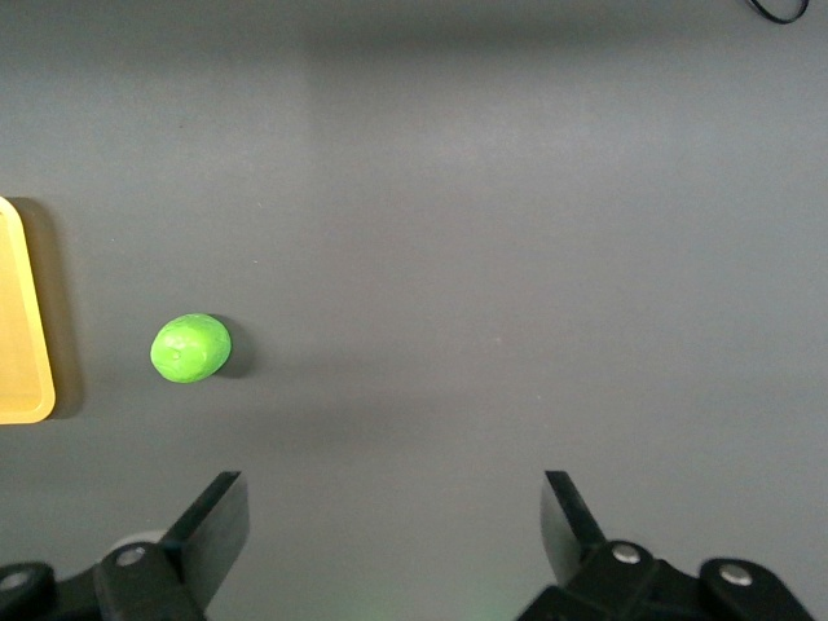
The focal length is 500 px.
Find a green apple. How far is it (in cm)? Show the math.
Location: (190, 348)
Edges: (175, 318), (205, 377)
Size in pixels = sqrt((205 - 175)**2 + (377 - 318)**2) = 66 px
True size ~ 7.1 cm
Distance = focal length * true size / size in pixels = 500 * 7.1 / 66 = 53.8 cm
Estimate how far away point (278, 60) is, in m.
0.528
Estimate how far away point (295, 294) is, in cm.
57.5
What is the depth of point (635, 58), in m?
0.525
